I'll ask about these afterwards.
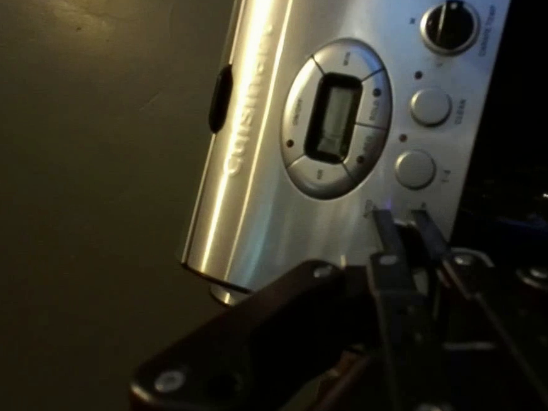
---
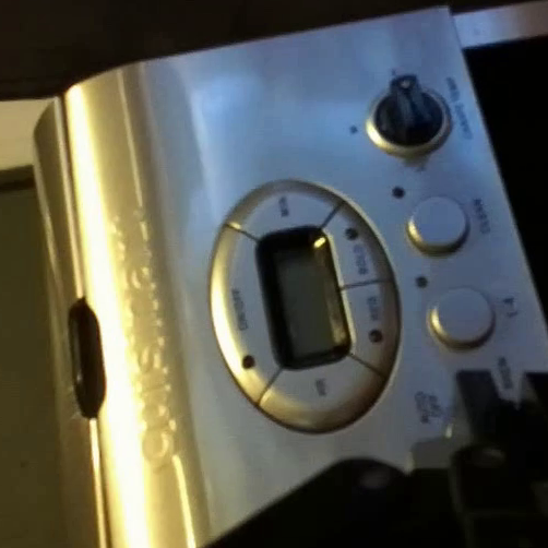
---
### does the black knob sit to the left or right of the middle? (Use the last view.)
right

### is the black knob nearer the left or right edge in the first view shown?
right

